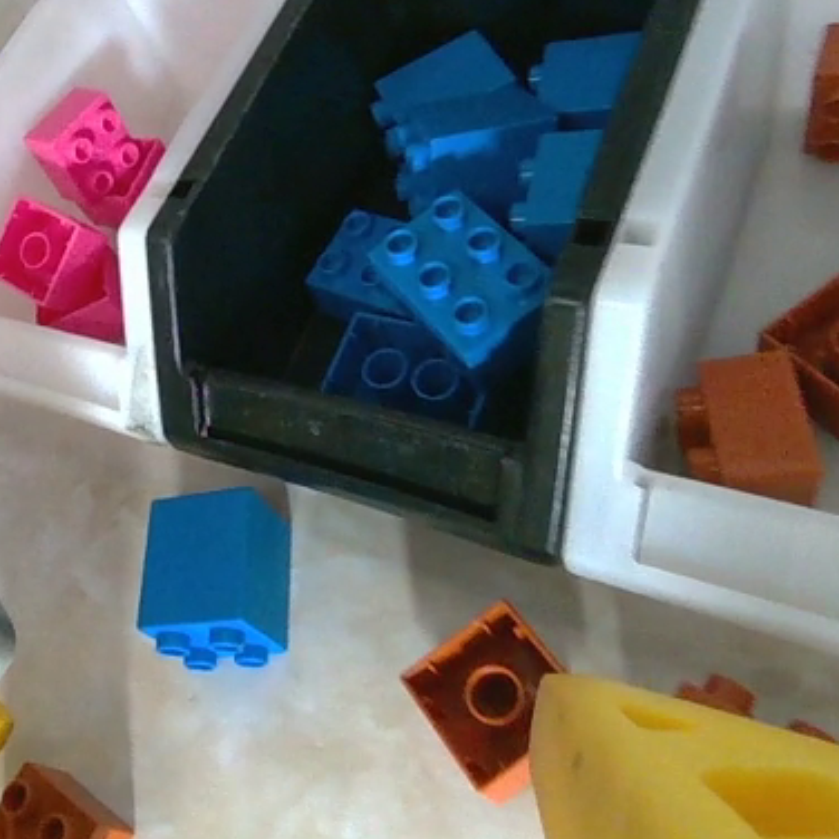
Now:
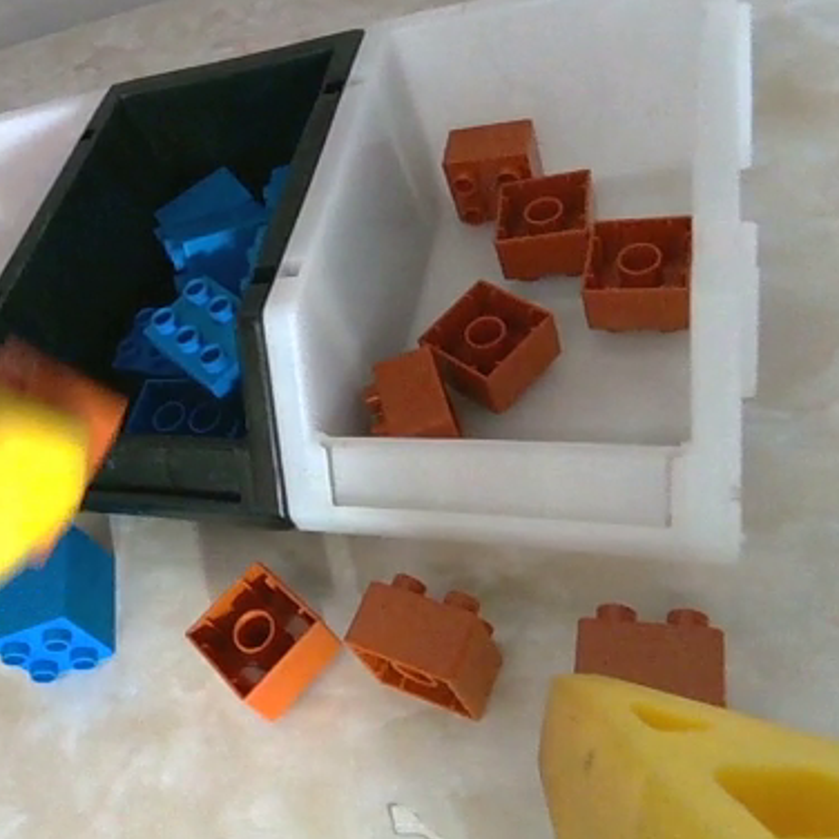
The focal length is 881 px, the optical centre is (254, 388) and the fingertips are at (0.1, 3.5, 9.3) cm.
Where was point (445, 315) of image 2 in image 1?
[803, 303]
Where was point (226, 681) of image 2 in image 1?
[450, 749]
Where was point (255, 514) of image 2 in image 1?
[511, 541]
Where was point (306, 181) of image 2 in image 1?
[660, 92]
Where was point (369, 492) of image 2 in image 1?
[688, 554]
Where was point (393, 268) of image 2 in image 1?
[726, 218]
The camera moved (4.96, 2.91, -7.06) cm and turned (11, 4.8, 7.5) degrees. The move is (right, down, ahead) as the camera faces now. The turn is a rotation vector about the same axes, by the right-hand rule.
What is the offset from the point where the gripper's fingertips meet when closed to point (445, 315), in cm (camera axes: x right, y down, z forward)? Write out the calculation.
In image 1: (803, 303)
Lens distortion: small
Corrected for the turn = (803, 303) rotated by (-11, -4.8, -7.5) degrees = (698, 410)
Parallax in x = 698 - 445 = 253 px
Pixels from centre = 698 - 254 = 444 px
Depth = (focal length · move right - pixels from centre · move ahead) / parallax = (881 · 4.96 - 444 · (-7.06)) / 253 = (4369.76 - (-3134.64)) / 253 = 7504.4 / 253 = 29.7 cm
Right of the camera = (x - centre x) · depth / focal length = (445 - 254) · 29.7 / 881 = 6.4 cm
Down from the camera = (y - centre y) · depth / focal length = (315 - 388) · 29.7 / 881 = -2.5 cm
Offset = (right, down, depth) - fingertips = (6.4, -2.5, 29.7) - (0.1, 3.5, 9.3) = (6.3, -6.0, 20.4) cm
Between the fingers? no
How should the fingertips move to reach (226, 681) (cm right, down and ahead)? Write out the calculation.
In image 1: (450, 749)
Lens distortion: small
Corrected for the turn = (450, 749) rotated by (-11, -4.8, -7.5) degrees = (450, 929)
Parallax in y = 929 - 681 = 248 px
Pixels from centre = 929 - 388 = 541 px
Depth = (focal length · move down - pixels from centre · move ahead) / parallax = (881 · 2.91 - 541 · (-7.06)) / 248 = (2563.71 - (-3819.46)) / 248 = 6383.17 / 248 = 25.7 cm
Right of the camera = (x - centre x) · depth / focal length = (226 - 254) · 25.7 / 881 = -0.8 cm
Down from the camera = (y - centre y) · depth / focal length = (681 - 388) · 25.7 / 881 = 8.5 cm
Offset = (right, down, depth) - fingertips = (-0.8, 8.5, 25.7) - (0.1, 3.5, 9.3) = (-0.9, 5.0, 16.4) cm
Between the fingers? no
